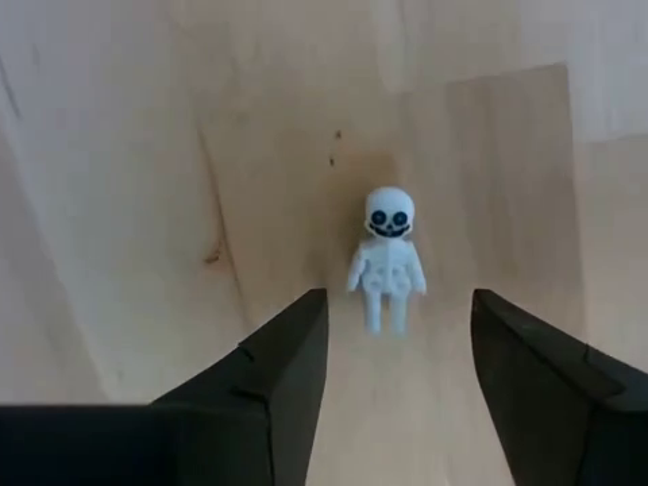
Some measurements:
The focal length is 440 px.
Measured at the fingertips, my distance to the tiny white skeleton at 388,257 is 0.018 meters.
